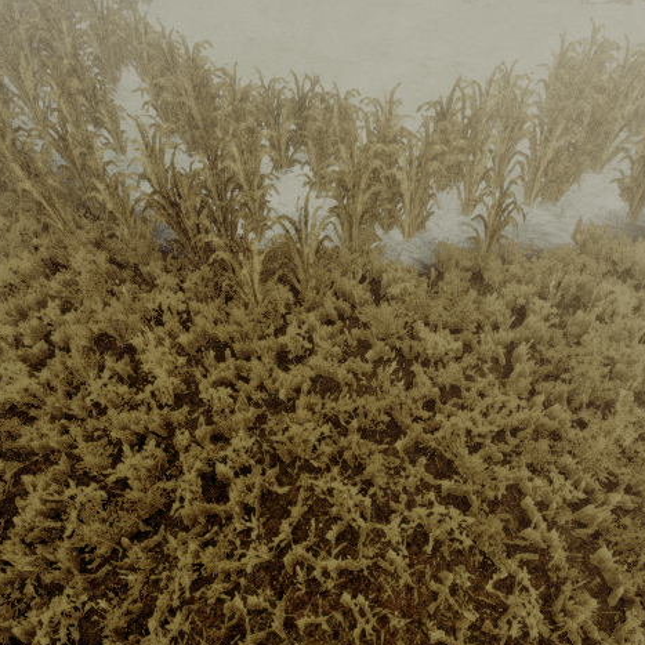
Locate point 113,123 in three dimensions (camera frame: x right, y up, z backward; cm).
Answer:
(-400, 382, -901)

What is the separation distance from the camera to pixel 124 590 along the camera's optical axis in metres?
4.41

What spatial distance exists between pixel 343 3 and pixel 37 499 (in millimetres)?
17776

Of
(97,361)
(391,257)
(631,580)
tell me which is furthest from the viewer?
(391,257)

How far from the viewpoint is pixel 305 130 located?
9125mm

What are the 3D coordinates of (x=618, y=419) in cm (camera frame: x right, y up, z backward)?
(321, -105, -455)

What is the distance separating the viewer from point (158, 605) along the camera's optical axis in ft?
13.7

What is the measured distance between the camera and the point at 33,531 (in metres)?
4.71

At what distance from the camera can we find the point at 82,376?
5841 mm

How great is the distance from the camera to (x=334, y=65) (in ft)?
42.8

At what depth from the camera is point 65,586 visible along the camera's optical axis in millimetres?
4472

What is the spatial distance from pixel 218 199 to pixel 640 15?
16384 mm

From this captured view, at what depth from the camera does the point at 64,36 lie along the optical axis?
428 inches

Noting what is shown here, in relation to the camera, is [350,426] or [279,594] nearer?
[279,594]

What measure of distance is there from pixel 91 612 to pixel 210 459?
1743 mm

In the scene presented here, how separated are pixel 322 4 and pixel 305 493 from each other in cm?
1698

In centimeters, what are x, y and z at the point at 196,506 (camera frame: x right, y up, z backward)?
(-129, -191, -458)

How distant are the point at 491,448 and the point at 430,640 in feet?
6.61

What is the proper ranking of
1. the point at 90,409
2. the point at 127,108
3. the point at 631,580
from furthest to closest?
the point at 127,108 > the point at 90,409 > the point at 631,580

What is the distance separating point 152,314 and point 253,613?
3.88 m

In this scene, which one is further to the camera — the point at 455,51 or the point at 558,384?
the point at 455,51

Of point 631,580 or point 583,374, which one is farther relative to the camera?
point 583,374

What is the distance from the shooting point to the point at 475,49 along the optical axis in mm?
13455
